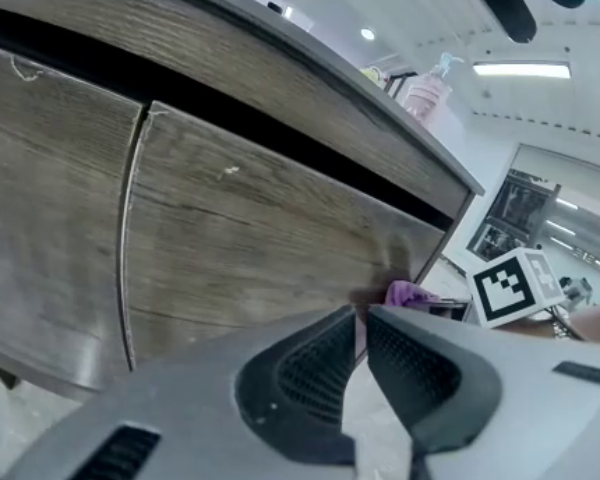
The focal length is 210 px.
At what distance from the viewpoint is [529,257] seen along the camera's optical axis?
13.3cm

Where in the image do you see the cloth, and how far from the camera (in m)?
(408, 296), 0.277 m

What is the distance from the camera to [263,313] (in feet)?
0.826

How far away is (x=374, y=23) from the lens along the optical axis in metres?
1.802

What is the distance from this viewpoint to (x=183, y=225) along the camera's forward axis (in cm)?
17.6

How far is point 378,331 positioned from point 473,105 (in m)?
4.520

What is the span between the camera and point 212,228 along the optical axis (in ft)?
0.602

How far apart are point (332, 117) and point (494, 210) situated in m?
3.971

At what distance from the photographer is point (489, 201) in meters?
2.554

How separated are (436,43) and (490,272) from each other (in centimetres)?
341.2

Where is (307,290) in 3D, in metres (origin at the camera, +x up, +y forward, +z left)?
(-0.059, 0.249, -0.008)

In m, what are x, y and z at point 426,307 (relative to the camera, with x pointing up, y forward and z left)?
(-0.094, 0.241, -0.158)

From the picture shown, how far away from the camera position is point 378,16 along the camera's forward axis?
172.4 centimetres

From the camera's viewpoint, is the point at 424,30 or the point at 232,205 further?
the point at 424,30

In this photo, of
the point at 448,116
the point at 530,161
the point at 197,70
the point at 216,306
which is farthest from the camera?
the point at 448,116

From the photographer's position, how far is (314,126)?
15.1 centimetres

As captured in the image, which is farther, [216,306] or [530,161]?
[530,161]
